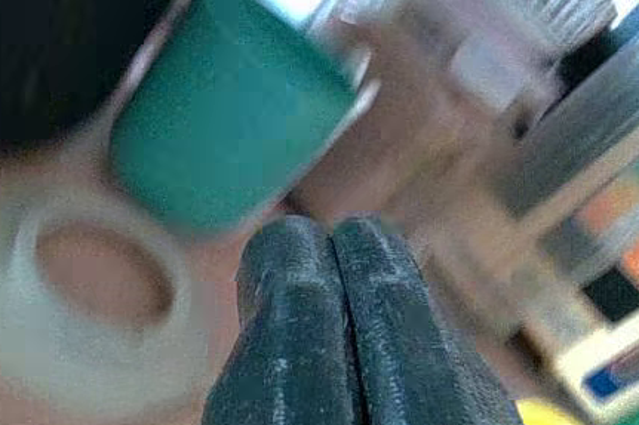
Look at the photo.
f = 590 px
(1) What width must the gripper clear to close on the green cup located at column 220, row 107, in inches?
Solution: It measures about 3.0in.
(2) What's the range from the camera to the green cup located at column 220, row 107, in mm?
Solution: It's about 217mm away.
